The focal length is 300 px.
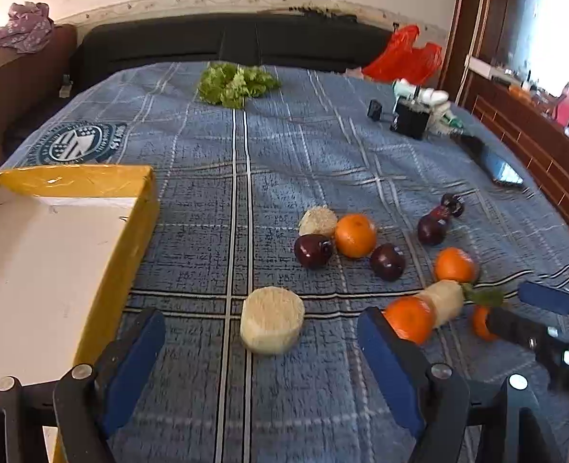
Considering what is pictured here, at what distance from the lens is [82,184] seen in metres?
0.224

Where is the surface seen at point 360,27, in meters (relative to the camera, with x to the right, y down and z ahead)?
(0.423, -1.064, 1.238)

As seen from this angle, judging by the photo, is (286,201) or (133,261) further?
(286,201)

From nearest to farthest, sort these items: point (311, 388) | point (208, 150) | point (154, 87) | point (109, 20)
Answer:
point (311, 388) → point (208, 150) → point (154, 87) → point (109, 20)

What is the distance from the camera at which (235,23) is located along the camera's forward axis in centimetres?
117.2

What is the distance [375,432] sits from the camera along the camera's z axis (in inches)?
5.32

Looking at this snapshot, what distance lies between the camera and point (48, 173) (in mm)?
213

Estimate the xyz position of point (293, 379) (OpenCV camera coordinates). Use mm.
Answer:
(7, 87, 157)

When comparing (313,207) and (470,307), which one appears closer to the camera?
(470,307)

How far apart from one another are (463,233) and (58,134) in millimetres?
538

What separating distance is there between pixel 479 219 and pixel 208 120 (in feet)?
1.214

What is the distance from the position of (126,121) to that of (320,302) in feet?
1.224

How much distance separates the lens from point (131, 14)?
1165mm

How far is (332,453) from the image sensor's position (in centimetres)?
12.6

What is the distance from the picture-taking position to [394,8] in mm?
1270

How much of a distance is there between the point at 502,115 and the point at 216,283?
1.297 metres

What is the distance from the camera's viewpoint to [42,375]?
12.1 cm

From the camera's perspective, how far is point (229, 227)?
241 mm

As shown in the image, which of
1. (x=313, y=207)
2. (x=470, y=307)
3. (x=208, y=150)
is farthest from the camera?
(x=208, y=150)

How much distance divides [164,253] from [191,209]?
54mm

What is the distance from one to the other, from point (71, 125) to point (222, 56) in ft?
3.742

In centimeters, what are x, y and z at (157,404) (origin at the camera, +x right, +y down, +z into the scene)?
(-6.9, 9.7, 13.3)

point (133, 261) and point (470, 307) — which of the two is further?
point (470, 307)
